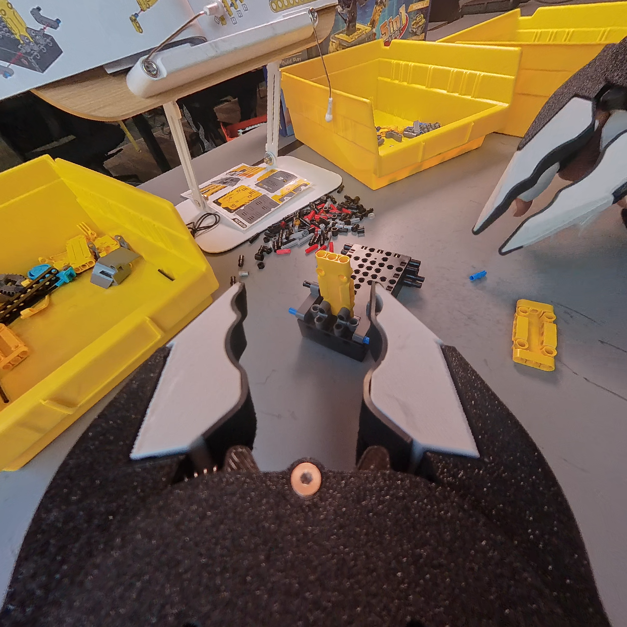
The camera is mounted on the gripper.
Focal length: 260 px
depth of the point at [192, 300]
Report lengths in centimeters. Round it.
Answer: 23 centimeters.
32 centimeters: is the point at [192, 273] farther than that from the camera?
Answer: No.
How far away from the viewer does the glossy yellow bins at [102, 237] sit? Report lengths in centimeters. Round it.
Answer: 36 centimeters.
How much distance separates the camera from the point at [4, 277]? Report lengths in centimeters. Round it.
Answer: 30 centimeters.
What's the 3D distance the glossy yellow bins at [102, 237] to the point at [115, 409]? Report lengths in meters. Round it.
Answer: 0.40 meters.
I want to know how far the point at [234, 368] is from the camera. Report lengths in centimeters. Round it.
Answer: 8 centimeters.
